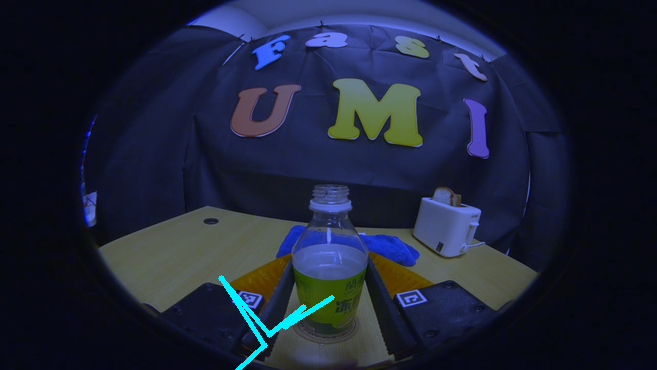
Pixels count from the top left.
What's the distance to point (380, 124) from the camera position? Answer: It's roughly 18.9 inches from the lens.
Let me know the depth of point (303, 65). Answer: 19.9 inches.
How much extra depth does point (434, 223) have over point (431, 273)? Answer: Looks like 4.9 inches.
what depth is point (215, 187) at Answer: I'd say 22.5 inches.
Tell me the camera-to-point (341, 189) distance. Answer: Somewhere near 4.7 inches.
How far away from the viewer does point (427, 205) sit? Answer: About 16.9 inches.
